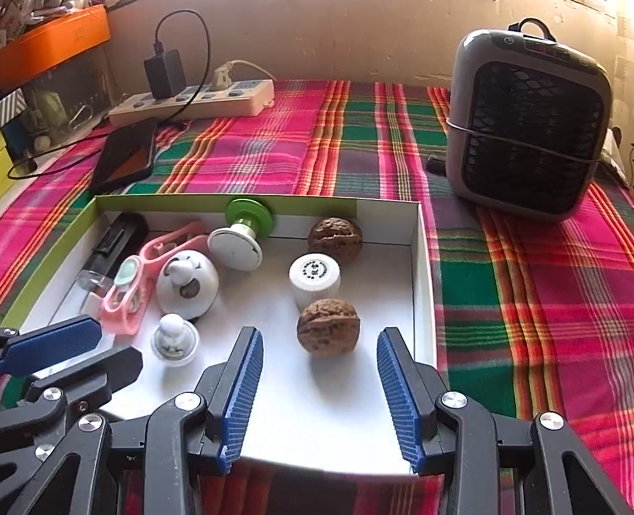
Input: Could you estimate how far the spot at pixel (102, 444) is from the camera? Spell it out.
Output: Six centimetres.
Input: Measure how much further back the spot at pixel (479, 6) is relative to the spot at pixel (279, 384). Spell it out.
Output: Twenty centimetres.
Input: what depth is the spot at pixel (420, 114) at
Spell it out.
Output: Thirty-six centimetres.
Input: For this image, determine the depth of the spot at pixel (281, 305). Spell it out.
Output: Eighteen centimetres.
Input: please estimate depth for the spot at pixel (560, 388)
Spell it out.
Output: Thirteen centimetres.
